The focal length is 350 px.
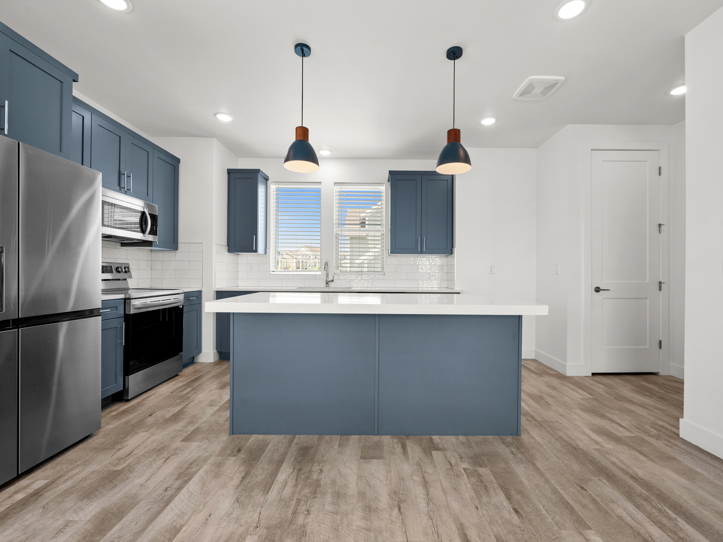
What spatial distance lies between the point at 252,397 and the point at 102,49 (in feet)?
9.15

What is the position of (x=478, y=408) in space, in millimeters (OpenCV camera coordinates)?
(801, 931, 2378)

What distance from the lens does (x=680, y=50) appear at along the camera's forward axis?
8.21 feet

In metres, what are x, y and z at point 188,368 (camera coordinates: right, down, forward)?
(-2.01, 1.14, 4.21)

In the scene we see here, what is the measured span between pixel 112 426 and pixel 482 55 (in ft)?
12.6

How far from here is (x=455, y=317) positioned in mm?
2374

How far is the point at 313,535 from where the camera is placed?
1482 mm

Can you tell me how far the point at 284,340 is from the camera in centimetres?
240

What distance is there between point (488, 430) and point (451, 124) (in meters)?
3.11

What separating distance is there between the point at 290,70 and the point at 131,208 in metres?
2.02

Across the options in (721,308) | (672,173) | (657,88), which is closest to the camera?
(721,308)

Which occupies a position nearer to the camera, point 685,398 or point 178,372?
point 685,398

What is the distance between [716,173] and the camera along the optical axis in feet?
6.93

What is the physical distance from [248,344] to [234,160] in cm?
363

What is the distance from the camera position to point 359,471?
196cm

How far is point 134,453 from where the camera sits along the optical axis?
2.21 m

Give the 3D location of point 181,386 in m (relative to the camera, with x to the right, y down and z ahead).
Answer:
(-1.75, 1.13, 3.54)

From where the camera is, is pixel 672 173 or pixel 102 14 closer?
pixel 102 14

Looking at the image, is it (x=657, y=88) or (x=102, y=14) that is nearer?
(x=102, y=14)

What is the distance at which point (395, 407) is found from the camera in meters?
2.39

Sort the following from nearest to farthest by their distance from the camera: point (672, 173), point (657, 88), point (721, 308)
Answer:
point (721, 308), point (657, 88), point (672, 173)

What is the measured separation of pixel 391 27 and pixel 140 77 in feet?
7.22

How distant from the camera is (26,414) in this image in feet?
6.39
